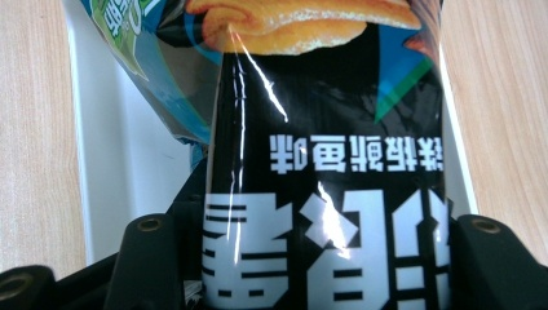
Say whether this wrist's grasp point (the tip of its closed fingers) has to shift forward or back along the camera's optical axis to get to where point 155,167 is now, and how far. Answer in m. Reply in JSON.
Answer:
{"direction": "forward", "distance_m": 0.080}

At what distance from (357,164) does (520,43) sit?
1.127 ft

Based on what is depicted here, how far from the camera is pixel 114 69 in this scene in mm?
192

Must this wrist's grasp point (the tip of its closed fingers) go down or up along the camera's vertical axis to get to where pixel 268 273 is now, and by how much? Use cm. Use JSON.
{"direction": "down", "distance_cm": 1.8}

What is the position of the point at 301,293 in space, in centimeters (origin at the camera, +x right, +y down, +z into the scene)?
(0.6, 2.9, 5.9)

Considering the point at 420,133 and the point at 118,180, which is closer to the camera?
the point at 420,133

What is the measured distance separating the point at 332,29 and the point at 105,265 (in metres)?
0.08

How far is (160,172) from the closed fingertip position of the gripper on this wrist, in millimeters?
118

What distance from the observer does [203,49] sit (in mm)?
64

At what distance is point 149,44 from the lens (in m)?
0.08

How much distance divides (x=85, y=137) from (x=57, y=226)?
0.204 feet

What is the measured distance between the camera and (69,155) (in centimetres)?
18.1

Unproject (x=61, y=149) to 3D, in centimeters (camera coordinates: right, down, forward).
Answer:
(-13.8, -0.4, 18.1)

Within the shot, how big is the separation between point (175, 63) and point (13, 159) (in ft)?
0.56

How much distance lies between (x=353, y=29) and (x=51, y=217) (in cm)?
20.5

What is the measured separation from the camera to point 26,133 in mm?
178

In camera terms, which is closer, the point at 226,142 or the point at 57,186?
the point at 226,142

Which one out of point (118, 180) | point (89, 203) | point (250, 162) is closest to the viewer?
point (250, 162)

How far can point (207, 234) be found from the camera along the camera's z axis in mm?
62

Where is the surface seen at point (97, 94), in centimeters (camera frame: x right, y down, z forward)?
(-11.1, -3.8, 17.6)

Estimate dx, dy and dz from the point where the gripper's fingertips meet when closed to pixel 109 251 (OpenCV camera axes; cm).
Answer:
(-10.8, 5.2, 5.5)

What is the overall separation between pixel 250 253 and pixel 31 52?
0.717 feet

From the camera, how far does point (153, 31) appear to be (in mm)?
72

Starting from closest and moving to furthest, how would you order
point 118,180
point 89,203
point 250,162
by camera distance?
point 250,162 < point 89,203 < point 118,180

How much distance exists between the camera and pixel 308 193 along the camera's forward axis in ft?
0.20

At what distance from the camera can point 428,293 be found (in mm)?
62
